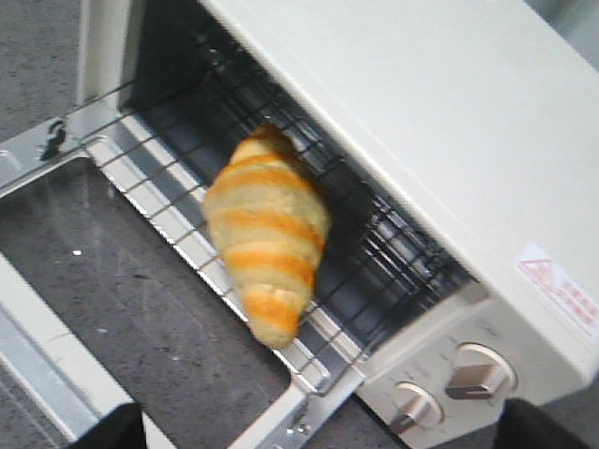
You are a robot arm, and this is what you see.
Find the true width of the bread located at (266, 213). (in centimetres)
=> roughly 7.1cm
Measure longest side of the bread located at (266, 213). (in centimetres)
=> Best guess, 11.5cm.
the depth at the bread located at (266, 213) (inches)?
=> Maybe 14.2in.
